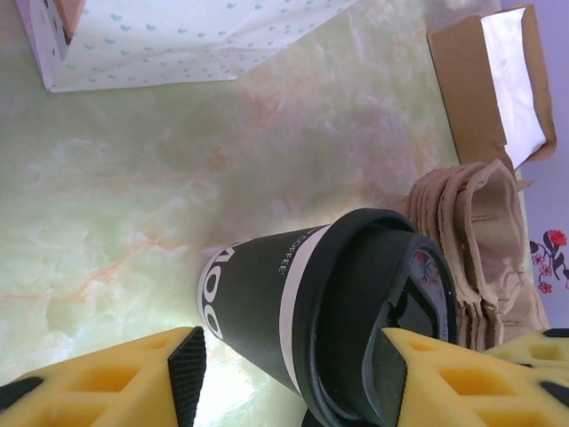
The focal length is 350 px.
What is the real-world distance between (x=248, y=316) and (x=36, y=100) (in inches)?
5.56

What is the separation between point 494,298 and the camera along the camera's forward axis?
25.7 cm

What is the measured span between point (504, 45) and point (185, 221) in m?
0.493

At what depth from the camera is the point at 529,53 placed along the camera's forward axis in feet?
1.660

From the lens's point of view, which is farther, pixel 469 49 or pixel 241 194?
pixel 469 49

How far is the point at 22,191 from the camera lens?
0.518 ft

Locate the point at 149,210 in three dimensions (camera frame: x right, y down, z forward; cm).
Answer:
(-7.5, -0.2, 19.3)

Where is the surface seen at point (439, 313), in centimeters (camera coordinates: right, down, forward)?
(6.2, 4.0, 14.0)

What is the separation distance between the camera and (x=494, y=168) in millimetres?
275

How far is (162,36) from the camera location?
0.438ft

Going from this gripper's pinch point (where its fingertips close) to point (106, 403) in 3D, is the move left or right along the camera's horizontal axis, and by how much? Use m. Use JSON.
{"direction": "left", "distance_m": 0.030}

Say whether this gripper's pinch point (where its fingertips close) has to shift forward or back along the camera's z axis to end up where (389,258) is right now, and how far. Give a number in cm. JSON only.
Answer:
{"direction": "forward", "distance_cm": 2.5}

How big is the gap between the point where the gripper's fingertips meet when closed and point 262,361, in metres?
0.060

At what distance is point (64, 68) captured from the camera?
14.4cm

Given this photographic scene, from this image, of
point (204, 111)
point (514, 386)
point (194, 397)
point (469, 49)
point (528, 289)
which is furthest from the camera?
point (469, 49)

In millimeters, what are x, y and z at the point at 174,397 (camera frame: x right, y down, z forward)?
(-23, 38, 72)

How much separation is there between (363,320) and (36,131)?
16.7 cm

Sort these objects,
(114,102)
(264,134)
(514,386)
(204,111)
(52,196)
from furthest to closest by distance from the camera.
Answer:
(264,134), (204,111), (114,102), (52,196), (514,386)

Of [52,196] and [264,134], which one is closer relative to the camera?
[52,196]

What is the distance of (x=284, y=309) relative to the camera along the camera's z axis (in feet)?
0.412

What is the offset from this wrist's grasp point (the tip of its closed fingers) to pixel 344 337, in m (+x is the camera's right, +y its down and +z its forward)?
(0.018, 0.010, 0.017)

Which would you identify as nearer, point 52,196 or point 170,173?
point 52,196

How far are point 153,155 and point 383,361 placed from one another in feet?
0.539

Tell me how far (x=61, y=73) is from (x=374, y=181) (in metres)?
0.251

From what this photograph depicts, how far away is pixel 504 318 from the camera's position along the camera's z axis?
1.084ft

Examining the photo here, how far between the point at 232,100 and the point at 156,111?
0.054 metres

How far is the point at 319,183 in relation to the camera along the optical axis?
27.8 cm
